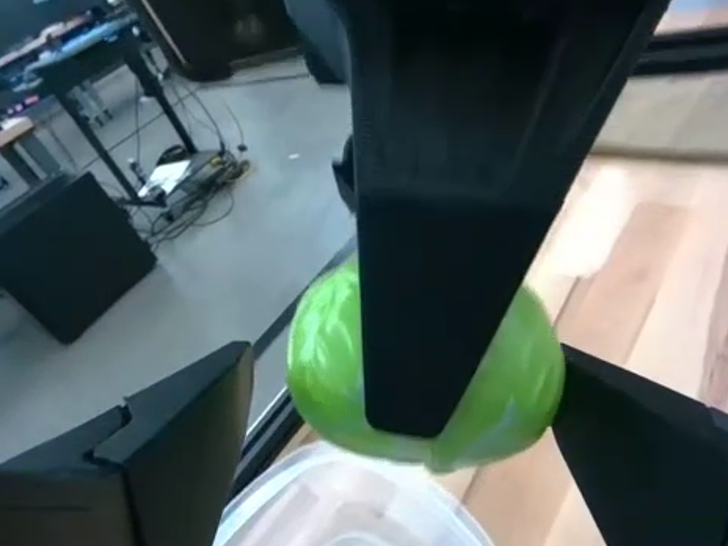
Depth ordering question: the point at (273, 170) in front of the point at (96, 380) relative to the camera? no
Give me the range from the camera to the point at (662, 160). approximately 47 centimeters
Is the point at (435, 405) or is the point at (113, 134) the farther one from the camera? the point at (113, 134)
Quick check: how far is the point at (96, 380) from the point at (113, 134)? approximately 260 centimeters
